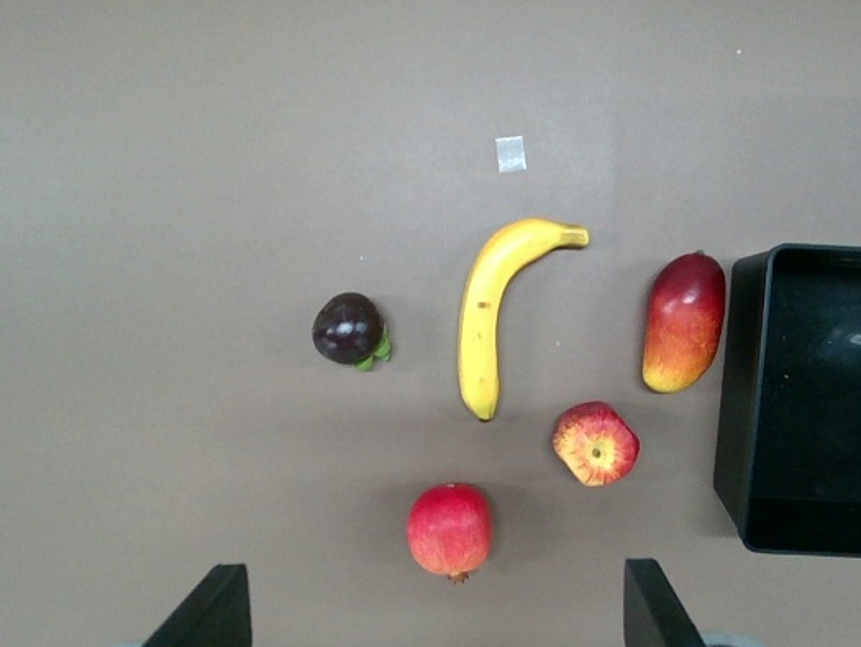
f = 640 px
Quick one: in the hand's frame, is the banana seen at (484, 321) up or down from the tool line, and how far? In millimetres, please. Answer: up by 41 millimetres
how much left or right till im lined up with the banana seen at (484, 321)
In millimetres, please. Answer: right by 13 millimetres
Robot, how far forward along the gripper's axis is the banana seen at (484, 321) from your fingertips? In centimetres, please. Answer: 38.6 centimetres
